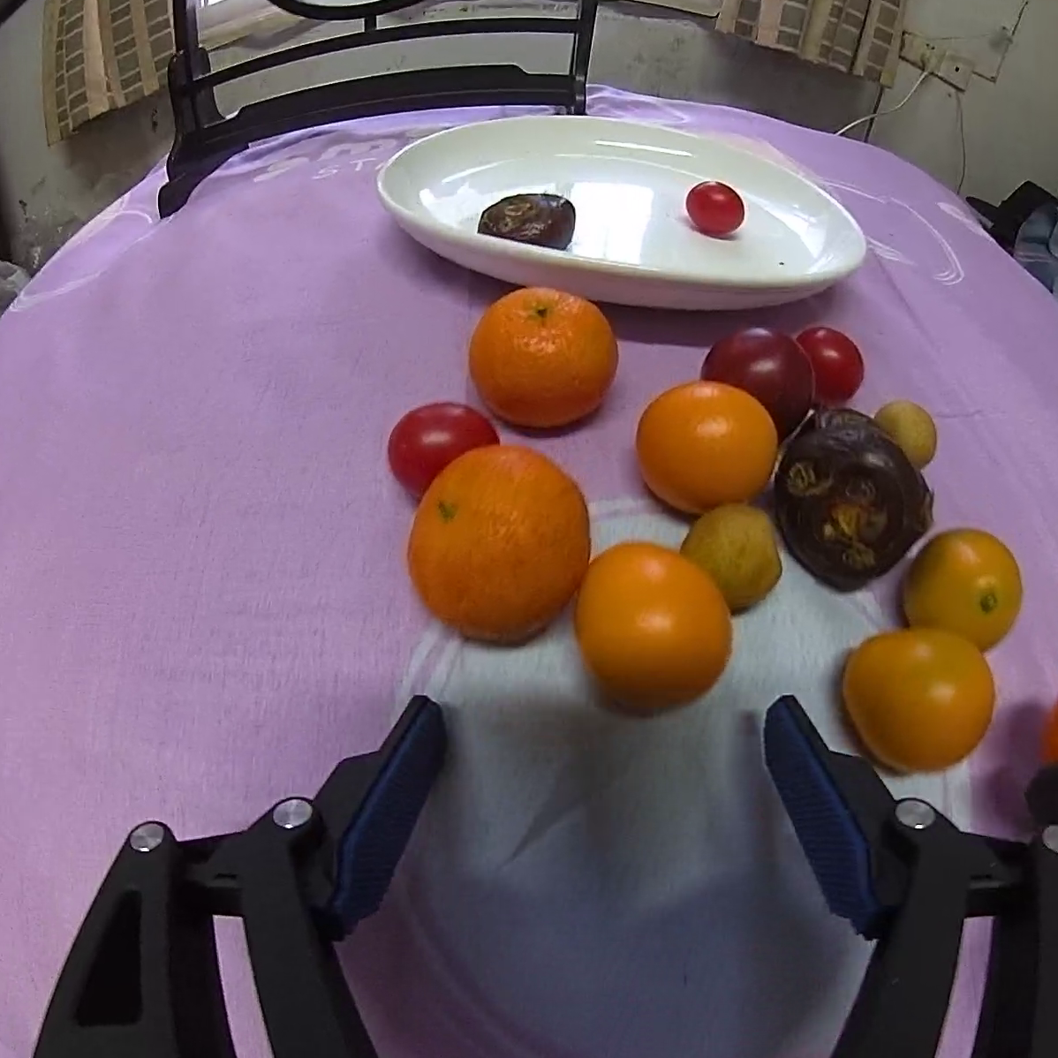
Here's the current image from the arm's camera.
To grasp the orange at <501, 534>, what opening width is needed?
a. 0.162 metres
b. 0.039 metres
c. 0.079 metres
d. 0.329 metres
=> b. 0.039 metres
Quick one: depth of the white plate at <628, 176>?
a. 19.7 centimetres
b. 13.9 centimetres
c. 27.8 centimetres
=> c. 27.8 centimetres
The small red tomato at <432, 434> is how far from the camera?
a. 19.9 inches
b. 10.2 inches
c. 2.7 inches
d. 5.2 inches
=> d. 5.2 inches
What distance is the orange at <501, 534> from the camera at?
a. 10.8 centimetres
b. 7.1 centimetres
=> a. 10.8 centimetres
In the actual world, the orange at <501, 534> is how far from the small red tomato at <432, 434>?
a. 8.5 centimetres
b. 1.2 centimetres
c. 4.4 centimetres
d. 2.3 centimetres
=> c. 4.4 centimetres
